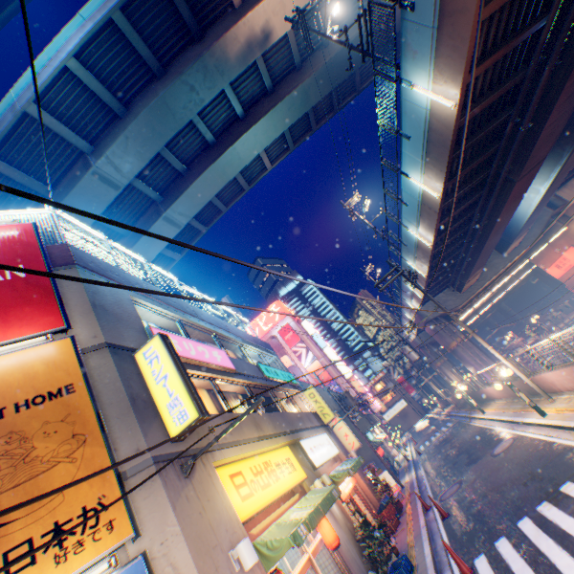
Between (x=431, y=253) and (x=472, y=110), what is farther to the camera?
(x=431, y=253)

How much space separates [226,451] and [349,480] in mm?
10755

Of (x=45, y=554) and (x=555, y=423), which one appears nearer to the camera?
(x=45, y=554)

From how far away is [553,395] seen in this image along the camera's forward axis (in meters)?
14.0

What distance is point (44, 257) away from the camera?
27.5ft

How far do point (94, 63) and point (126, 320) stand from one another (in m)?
15.6

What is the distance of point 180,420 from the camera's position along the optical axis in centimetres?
682

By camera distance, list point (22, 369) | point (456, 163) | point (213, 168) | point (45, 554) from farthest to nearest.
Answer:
point (213, 168)
point (456, 163)
point (22, 369)
point (45, 554)

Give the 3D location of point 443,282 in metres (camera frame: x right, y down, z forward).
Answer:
(15.14, -0.39, 29.63)

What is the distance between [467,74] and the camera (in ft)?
31.2

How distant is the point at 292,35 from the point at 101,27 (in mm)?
11523

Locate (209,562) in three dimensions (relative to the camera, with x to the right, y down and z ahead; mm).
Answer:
(-1341, 4795, 5283)

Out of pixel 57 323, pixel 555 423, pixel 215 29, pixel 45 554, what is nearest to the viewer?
pixel 45 554

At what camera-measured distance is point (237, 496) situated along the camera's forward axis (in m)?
7.37

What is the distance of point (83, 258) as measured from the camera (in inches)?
369

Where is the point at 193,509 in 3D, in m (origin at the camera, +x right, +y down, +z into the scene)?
(-1.79, 4.28, 5.84)

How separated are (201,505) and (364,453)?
26.8 meters

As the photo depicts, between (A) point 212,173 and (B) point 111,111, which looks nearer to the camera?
(B) point 111,111

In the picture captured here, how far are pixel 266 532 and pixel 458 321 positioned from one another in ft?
43.7

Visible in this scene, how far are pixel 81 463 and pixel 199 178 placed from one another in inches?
794

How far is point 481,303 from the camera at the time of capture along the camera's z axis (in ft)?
140

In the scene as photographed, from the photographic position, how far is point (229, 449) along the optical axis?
8338 mm

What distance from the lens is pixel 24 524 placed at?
4627 millimetres
